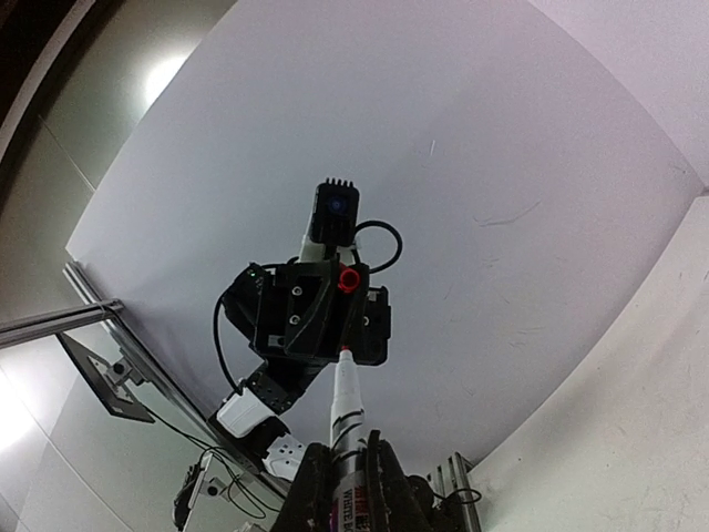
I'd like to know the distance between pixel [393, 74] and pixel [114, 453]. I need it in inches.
Around 61 in
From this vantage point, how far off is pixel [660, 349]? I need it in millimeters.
Around 407 mm
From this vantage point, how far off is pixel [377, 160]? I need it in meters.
Around 0.63 m
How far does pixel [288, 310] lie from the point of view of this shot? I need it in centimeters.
Around 27 cm
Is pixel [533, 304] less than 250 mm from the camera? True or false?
False
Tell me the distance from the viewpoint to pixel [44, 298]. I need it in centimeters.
Around 118 cm
